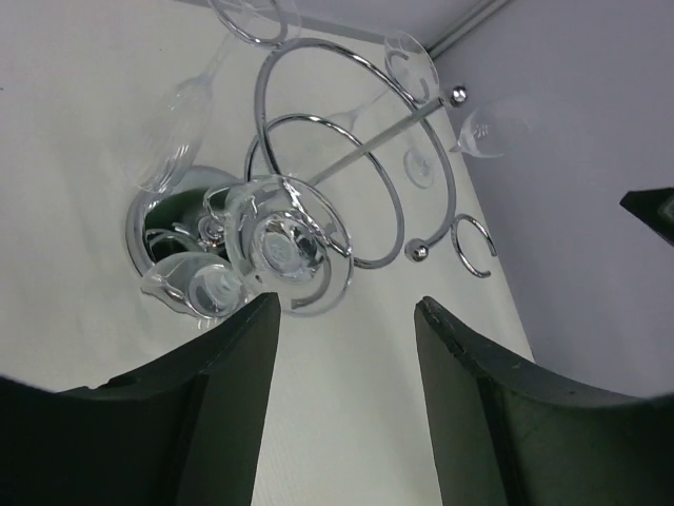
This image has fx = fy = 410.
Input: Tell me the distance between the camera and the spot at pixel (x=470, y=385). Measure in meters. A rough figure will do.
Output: 0.08 m
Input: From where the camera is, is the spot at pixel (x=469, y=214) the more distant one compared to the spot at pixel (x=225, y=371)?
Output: yes
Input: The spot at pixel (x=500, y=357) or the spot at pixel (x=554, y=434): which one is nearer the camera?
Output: the spot at pixel (x=554, y=434)
